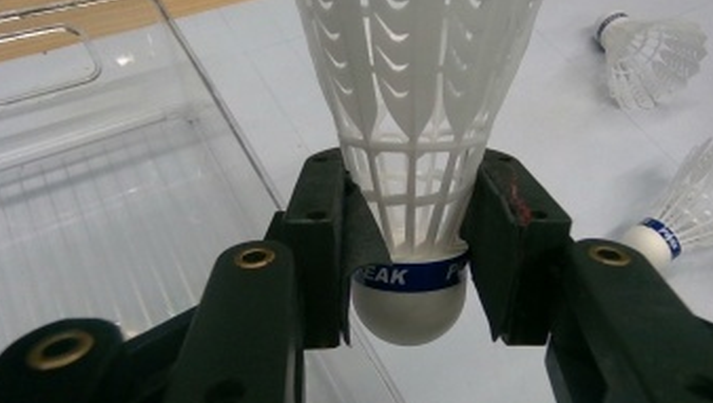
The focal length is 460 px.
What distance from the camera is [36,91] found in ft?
0.910

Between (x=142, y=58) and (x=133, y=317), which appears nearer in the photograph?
(x=133, y=317)

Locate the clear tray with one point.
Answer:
(64, 174)

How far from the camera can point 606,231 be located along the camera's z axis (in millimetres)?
258

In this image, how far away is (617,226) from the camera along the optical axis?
0.260 meters

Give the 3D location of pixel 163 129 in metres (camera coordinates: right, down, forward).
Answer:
(-0.110, -0.041, 0.270)

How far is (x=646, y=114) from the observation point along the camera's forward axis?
0.312 metres

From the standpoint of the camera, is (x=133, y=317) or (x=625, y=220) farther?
(x=625, y=220)

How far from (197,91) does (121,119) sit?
0.045m

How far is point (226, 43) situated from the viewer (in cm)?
31.2

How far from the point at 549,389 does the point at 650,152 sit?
0.597ft

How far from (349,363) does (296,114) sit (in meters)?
0.152

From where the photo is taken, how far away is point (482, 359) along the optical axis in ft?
0.700

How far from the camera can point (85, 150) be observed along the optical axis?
10.17 inches

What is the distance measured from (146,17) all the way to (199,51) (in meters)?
0.049

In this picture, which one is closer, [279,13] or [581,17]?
[279,13]

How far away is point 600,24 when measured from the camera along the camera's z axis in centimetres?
33.4

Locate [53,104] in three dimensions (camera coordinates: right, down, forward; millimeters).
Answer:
(-173, -55, 273)
